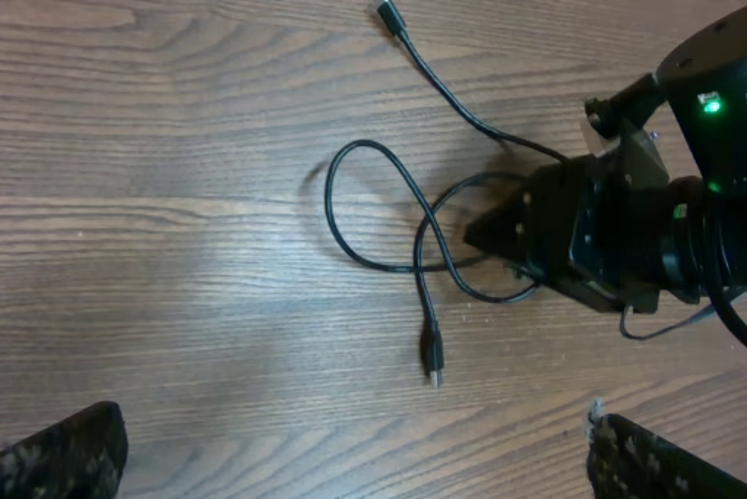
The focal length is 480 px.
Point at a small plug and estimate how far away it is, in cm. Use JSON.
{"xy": [431, 343], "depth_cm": 35.3}
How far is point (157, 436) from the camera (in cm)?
30.1
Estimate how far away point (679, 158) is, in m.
0.442
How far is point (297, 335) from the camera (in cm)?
32.9
